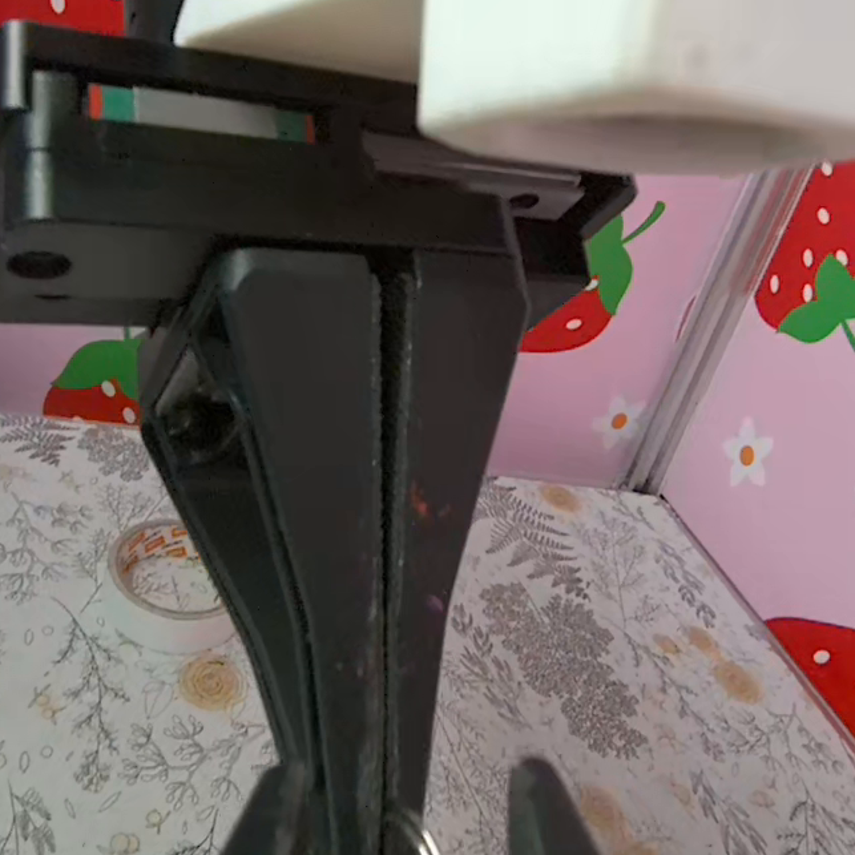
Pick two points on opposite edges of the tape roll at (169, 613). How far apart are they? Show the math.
Actual span: about 8.9 cm
Opposite edges: (127, 532), (187, 653)
Apparent span = sqrt((187 - 127)^2 + (653 - 532)^2) = 135 px
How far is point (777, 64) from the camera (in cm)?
5.9
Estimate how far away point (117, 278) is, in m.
0.117
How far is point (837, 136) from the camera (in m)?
0.064
